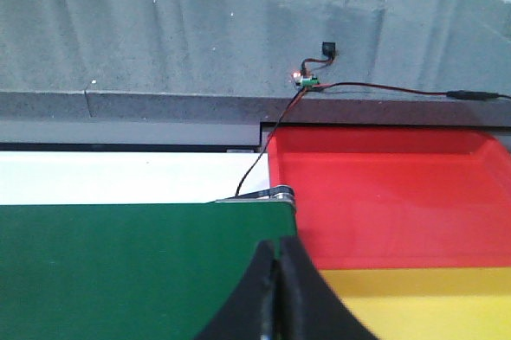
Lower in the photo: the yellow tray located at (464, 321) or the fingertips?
the yellow tray located at (464, 321)
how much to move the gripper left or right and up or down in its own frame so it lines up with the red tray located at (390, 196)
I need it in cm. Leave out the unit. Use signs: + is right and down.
14.5, 16.6
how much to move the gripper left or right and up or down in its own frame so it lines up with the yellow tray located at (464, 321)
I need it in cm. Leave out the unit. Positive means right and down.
17.4, 21.2
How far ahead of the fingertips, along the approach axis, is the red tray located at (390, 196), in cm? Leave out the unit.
38.7
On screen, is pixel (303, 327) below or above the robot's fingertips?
below
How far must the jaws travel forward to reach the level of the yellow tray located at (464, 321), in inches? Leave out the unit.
8.5
